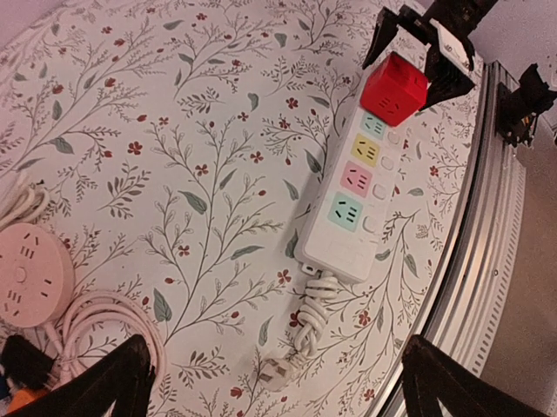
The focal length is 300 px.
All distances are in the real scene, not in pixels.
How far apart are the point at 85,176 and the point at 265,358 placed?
264 millimetres

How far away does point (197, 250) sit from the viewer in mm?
281

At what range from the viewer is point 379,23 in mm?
290

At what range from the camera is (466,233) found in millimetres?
379

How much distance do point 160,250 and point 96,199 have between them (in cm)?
8.9

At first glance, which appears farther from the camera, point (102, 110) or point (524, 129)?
point (524, 129)

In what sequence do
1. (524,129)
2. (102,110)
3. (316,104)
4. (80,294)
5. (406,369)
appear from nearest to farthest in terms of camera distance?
(406,369), (80,294), (102,110), (316,104), (524,129)

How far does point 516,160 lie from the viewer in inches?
18.71

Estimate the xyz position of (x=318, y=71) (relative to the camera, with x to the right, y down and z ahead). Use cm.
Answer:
(6.0, -18.8, 39.0)

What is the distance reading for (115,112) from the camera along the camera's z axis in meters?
0.299

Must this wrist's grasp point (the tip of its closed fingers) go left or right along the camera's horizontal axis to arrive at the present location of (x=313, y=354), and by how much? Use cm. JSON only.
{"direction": "right", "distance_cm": 3.9}

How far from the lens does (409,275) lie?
331 millimetres

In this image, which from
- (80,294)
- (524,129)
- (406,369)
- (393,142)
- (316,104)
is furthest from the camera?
(524,129)

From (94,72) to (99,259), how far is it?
237mm

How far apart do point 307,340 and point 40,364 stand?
26.7 cm

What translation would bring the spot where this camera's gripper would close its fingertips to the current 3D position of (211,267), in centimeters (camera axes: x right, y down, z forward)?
(-6.3, 0.9, 18.7)

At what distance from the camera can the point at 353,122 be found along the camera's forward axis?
1.108 ft

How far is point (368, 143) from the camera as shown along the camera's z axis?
0.334 metres

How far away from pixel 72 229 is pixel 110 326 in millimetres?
104

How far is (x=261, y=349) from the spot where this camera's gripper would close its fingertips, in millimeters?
197

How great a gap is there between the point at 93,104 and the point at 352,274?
0.348m

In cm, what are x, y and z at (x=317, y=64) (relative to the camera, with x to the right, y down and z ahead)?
(5.9, -20.1, 39.3)

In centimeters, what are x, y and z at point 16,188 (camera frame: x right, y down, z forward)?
(-27.3, -1.7, 22.9)

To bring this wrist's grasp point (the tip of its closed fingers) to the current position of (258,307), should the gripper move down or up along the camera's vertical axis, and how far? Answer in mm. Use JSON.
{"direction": "down", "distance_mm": 49}

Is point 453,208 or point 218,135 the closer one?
point 218,135

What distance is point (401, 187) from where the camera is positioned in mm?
366
